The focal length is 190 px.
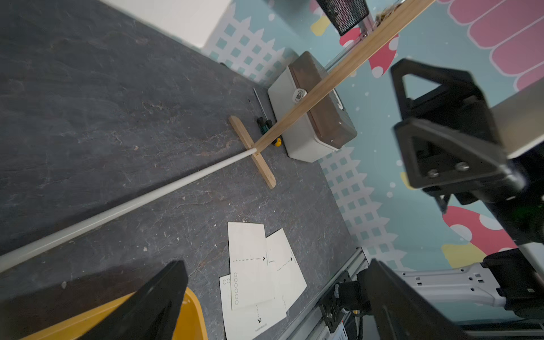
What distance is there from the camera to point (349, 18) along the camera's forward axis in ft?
1.722

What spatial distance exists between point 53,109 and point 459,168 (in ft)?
1.586

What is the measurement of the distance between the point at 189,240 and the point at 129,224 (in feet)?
0.292

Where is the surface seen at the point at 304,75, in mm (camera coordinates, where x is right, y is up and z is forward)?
(107, 298, 675)

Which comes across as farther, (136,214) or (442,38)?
(442,38)

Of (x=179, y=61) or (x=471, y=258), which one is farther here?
(x=471, y=258)

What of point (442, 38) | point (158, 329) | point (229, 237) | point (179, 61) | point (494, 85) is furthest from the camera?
point (442, 38)

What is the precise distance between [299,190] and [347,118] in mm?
288

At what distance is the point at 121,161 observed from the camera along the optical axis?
298 millimetres

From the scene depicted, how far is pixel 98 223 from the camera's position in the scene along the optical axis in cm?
24.2

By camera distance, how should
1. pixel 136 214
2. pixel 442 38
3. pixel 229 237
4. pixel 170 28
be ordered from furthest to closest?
pixel 442 38 > pixel 170 28 > pixel 229 237 > pixel 136 214

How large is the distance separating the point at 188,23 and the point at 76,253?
1.866 feet

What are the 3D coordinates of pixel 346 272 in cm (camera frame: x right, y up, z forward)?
(23.4, -32.6, 61.5)

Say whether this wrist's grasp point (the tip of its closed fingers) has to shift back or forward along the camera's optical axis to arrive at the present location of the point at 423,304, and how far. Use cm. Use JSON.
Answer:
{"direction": "back", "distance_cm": 2.8}

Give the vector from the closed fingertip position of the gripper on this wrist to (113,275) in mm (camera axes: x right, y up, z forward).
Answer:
(-201, -79, 141)

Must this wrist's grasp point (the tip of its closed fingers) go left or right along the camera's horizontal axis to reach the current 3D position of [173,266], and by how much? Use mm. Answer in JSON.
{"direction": "left", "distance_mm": 47}

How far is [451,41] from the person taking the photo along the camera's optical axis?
64.3 centimetres

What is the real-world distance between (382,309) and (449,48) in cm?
89.7

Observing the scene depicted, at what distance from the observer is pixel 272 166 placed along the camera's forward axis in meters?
0.596

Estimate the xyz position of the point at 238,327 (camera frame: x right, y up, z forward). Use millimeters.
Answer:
(-59, -252, 315)

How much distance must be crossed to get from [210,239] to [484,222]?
795 millimetres

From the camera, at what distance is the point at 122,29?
40.6cm

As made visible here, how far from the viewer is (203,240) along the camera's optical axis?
336mm

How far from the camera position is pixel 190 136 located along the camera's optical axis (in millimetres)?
416

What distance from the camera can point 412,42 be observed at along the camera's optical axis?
28.12 inches

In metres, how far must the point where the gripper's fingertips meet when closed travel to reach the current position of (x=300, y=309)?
0.422
